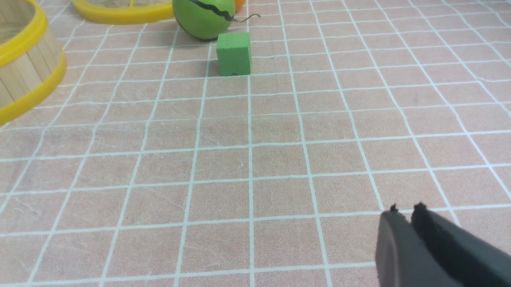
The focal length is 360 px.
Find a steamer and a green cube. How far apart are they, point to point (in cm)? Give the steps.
Steamer: at (27, 76), depth ≈ 36.5 cm
Green cube: at (233, 54), depth ≈ 38.6 cm
Gap across the image ≈ 20.7 cm
Depth gap = 38.6 - 36.5 = 2.1 cm
Distance = √(gap across the image² + depth gap²) = √(20.7² + 2.1²) = 20.8 cm
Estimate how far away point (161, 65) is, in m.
0.428
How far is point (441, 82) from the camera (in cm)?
37.4
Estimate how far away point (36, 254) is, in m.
0.250
